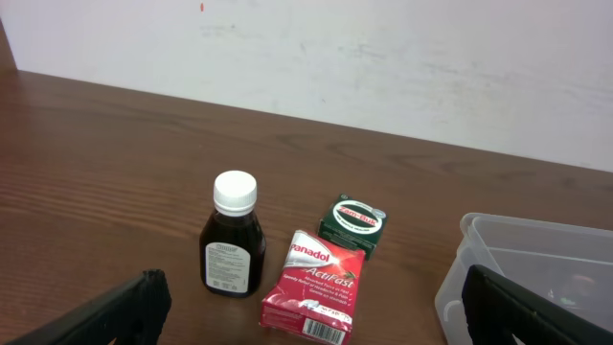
What's the approach-axis offset to the red Panadol packet from the fingertips? -> approx. 9.9 cm
Give me the in-plane correction for aiming the gripper at the red Panadol packet. -> right 0.1 cm / down 12.0 cm
What's the camera depth reading for the box at (351, 224)? -> approx. 33.1 cm
